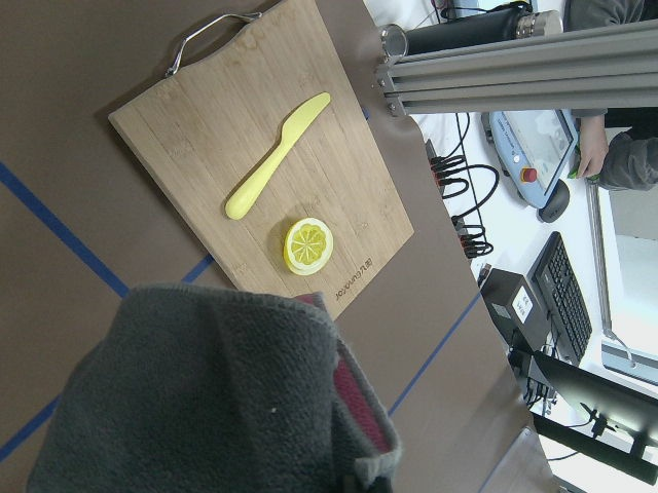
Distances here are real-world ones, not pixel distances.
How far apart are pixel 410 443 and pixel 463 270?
0.289m

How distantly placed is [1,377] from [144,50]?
29.2 centimetres

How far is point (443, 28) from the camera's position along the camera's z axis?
68.6 cm

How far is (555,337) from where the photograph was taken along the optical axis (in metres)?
1.257

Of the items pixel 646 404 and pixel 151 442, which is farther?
pixel 646 404

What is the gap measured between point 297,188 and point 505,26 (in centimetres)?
35.4

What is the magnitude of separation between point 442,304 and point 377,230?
0.710ft

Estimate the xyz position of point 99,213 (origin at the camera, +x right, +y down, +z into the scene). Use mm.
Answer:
(-195, -31, 405)

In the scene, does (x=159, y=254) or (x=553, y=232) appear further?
(x=553, y=232)

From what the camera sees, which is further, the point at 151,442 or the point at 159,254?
the point at 159,254

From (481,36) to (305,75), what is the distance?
0.286m

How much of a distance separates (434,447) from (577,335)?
28.94 inches

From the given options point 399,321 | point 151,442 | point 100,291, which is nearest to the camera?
point 151,442

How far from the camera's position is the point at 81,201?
1.296ft

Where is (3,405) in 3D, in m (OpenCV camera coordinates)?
(-0.264, 0.127, 0.385)

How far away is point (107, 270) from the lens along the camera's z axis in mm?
418

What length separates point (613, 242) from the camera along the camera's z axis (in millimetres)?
1426

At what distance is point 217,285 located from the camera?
0.492 m

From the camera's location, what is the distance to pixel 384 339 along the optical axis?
677mm

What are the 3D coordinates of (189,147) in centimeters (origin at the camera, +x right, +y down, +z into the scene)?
(-12.5, -9.1, 42.9)

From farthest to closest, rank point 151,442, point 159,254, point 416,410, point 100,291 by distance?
point 416,410, point 159,254, point 100,291, point 151,442

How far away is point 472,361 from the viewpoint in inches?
33.15

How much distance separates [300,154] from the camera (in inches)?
19.96
